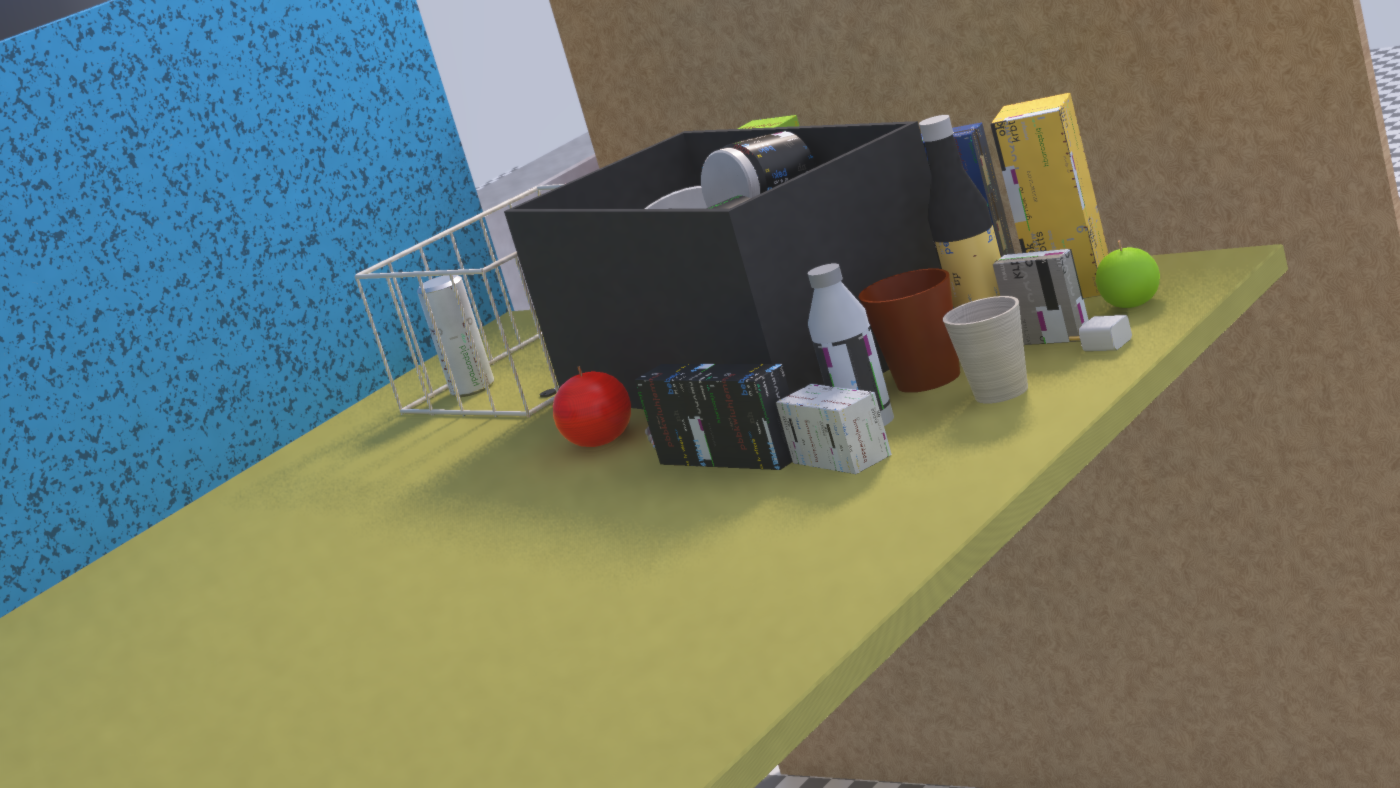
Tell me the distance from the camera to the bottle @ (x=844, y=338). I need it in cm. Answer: about 219cm
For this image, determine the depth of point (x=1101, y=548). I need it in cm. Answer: about 302cm
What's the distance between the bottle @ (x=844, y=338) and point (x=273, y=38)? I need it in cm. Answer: about 92cm
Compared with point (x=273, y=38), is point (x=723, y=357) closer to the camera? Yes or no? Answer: yes
